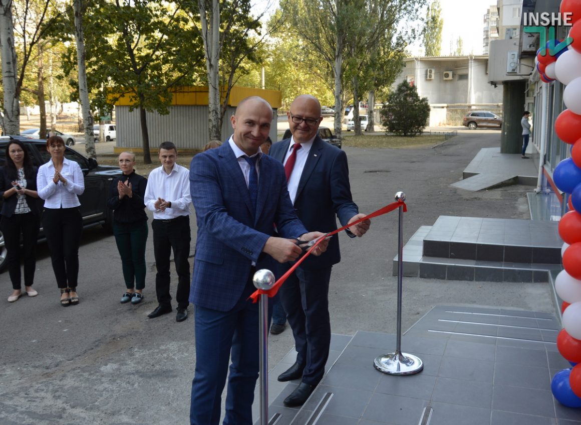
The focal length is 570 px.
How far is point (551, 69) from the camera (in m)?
5.465
